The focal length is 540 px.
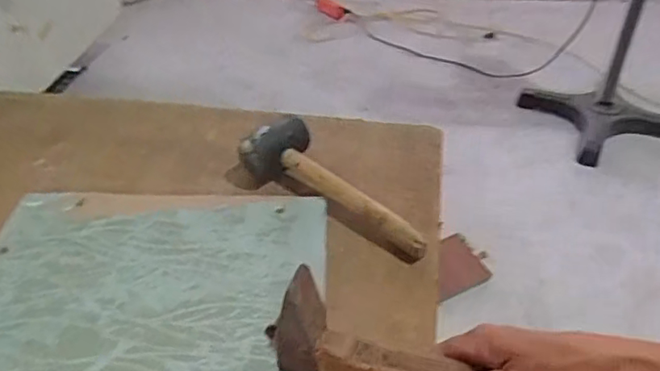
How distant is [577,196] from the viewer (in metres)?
1.364

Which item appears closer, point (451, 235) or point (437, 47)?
point (451, 235)

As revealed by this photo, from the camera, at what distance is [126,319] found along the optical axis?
0.503 meters

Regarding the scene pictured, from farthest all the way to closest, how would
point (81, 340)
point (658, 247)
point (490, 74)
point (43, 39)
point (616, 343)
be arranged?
point (490, 74) > point (43, 39) > point (658, 247) > point (81, 340) > point (616, 343)

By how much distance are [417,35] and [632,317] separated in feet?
4.038

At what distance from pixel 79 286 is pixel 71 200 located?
126 millimetres

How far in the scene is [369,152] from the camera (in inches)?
27.77

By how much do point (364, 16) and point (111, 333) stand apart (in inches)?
73.07

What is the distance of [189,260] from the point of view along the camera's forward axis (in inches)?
21.89

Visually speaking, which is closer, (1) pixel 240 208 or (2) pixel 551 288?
(1) pixel 240 208

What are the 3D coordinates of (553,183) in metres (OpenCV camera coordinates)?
(0.585, -0.005, 1.415)

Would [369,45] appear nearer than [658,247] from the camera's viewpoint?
No

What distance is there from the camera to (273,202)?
61.8cm

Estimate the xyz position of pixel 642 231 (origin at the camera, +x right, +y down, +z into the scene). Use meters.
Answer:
(0.712, 0.104, 1.233)

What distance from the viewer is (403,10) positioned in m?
2.233

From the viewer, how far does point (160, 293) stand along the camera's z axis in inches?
20.69

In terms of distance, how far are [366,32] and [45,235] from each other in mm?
1598

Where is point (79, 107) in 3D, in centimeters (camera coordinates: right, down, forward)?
(-35.5, -11.0, 76.9)

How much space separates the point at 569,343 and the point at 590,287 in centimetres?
95.0

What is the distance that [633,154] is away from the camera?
1452 mm

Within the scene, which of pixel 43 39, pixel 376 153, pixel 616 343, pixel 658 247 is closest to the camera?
pixel 616 343

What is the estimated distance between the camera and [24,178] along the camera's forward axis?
671mm

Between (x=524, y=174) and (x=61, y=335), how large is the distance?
1.256 m
